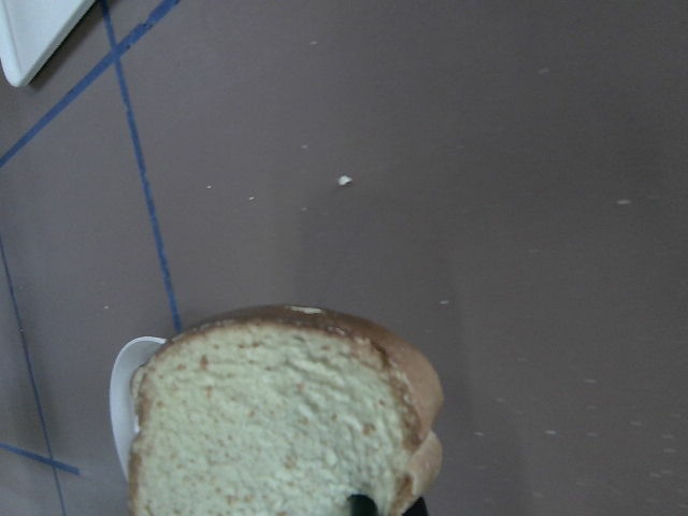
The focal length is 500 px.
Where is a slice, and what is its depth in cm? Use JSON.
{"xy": [277, 411], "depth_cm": 12.7}
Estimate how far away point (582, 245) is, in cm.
20.4
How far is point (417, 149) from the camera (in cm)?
24.6
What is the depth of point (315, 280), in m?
0.304
